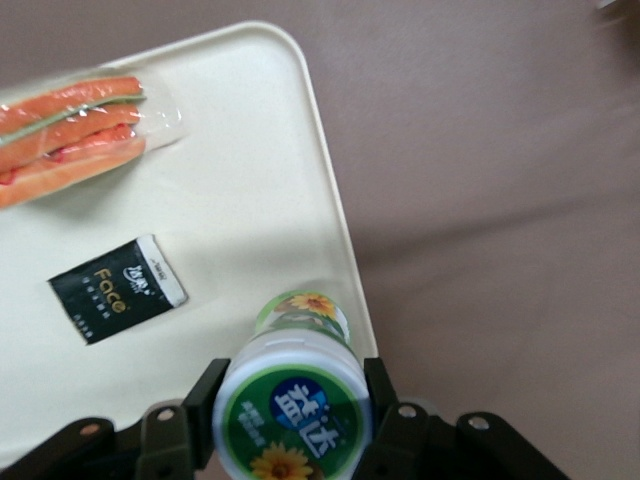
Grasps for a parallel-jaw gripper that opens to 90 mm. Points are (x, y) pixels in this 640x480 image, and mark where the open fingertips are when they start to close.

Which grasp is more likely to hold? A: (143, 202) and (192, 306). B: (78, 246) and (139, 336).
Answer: B

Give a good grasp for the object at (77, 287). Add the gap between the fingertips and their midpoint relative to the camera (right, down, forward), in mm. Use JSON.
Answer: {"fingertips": [[100, 238], [151, 328]], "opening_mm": 76, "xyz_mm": [-145, 32, 280]}

